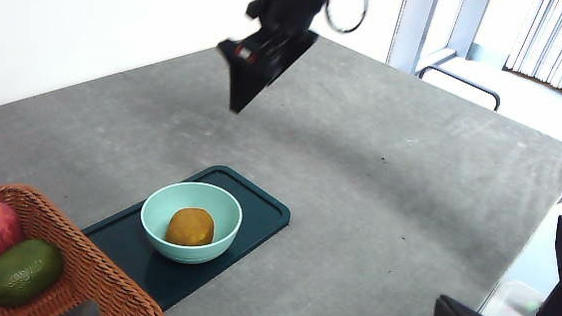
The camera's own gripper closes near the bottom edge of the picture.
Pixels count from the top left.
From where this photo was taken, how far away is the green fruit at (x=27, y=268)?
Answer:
460 mm
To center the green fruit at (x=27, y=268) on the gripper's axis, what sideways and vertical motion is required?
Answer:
245 mm left, 153 mm down
